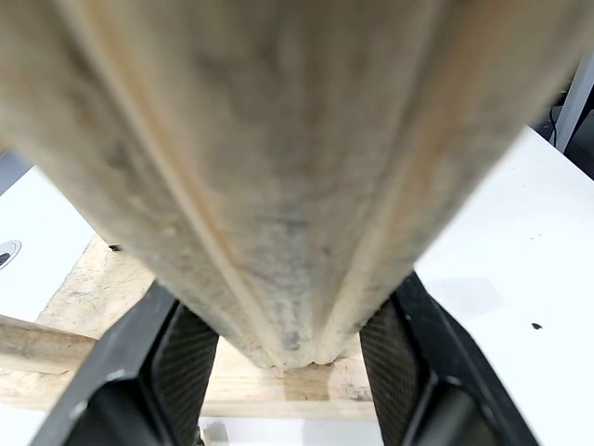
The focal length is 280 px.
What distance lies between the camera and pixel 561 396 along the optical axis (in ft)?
0.386

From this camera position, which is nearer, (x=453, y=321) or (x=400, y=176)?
(x=400, y=176)

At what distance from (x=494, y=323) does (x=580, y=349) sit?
35 millimetres

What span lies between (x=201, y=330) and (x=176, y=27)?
6.2 centimetres

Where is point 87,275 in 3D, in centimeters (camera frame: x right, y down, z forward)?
(-14.5, 2.6, 19.6)

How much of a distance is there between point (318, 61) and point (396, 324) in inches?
2.07

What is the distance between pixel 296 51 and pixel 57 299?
244 mm

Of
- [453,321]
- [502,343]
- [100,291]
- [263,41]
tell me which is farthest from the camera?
[100,291]

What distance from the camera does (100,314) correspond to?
0.165 m

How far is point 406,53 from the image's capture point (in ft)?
0.091

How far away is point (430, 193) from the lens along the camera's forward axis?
0.126 ft

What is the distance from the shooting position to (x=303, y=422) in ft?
0.390

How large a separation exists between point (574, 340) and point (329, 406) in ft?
0.395

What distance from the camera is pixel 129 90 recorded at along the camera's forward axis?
29 millimetres

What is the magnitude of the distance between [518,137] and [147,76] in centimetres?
4.3

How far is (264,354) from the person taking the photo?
0.090 meters

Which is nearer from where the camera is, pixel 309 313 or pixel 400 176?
pixel 400 176

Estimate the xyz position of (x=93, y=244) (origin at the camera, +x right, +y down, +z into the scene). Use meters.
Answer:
(-0.178, 0.006, 0.247)

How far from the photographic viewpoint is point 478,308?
0.150 m

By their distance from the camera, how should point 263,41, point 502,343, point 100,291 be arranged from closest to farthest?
point 263,41 < point 502,343 < point 100,291

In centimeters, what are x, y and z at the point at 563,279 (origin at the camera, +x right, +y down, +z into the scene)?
(14.5, 2.3, 15.2)

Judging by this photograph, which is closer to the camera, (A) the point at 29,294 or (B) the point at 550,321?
(B) the point at 550,321

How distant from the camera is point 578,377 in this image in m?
0.121
